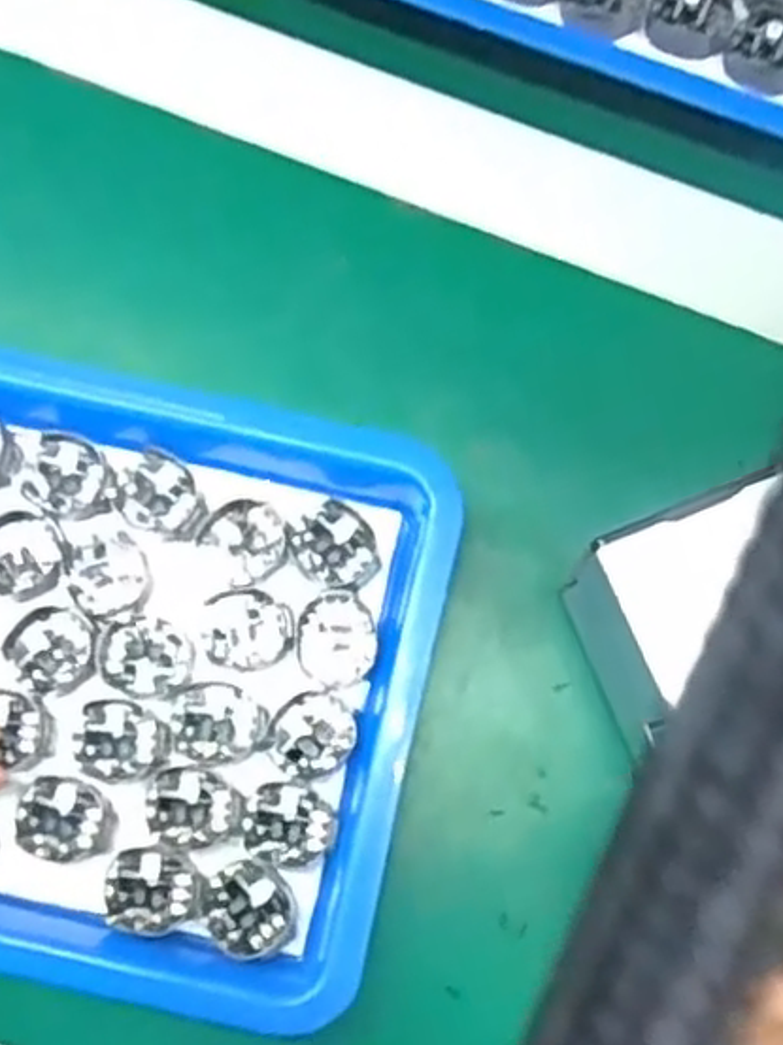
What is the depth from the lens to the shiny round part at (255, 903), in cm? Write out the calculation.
Edge pixels: (249, 857), (249, 960)
Real size across the line of sight ≈ 3.0 cm
Size in the image = 960 - 857 = 103 px
Focal length ≈ 1160 px
Depth = focal length × real size / size in the image = 1160 × 3.0 / 103 = 33.8 cm
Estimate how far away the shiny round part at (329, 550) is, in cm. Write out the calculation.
Edge pixels: (288, 549), (378, 549)
Real size across the line of sight ≈ 2.8 cm
Size in the image = 378 - 288 = 90 px
Depth = focal length × real size / size in the image = 1160 × 2.8 / 90 = 36.1 cm
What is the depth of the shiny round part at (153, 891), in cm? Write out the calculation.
Edge pixels: (104, 890), (204, 890)
Real size across the line of sight ≈ 2.9 cm
Size in the image = 204 - 104 = 100 px
Depth = focal length × real size / size in the image = 1160 × 2.9 / 100 = 33.6 cm
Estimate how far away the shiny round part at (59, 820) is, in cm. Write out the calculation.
Edge pixels: (15, 819), (116, 819)
Real size across the line of sight ≈ 3.0 cm
Size in the image = 116 - 15 = 101 px
Depth = focal length × real size / size in the image = 1160 × 3.0 / 101 = 34.5 cm
